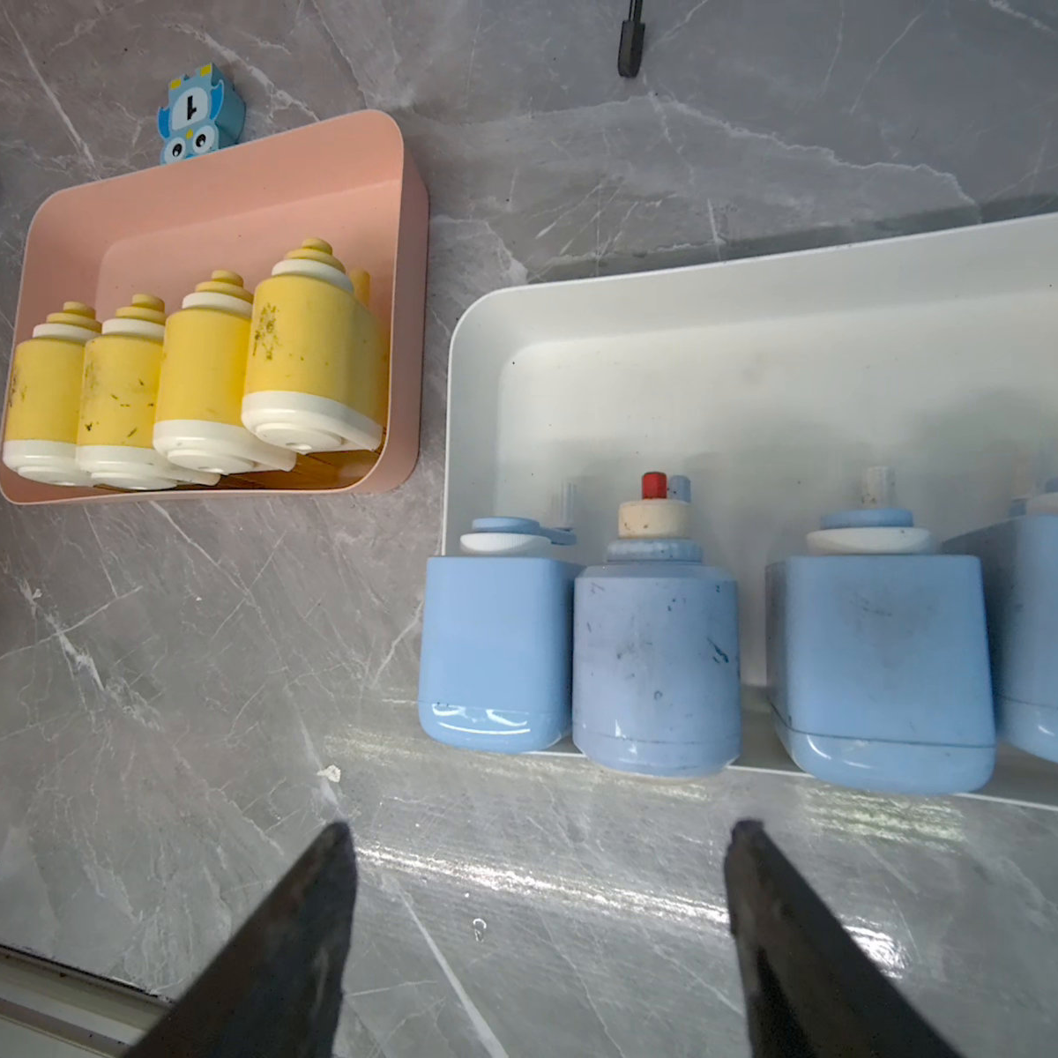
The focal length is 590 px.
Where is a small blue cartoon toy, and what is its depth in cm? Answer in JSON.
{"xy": [204, 108], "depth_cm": 37.4}
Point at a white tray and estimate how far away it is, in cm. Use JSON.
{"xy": [933, 354], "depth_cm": 24.7}
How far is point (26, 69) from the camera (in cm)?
46.7
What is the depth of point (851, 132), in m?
0.271
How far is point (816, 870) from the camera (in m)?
0.239
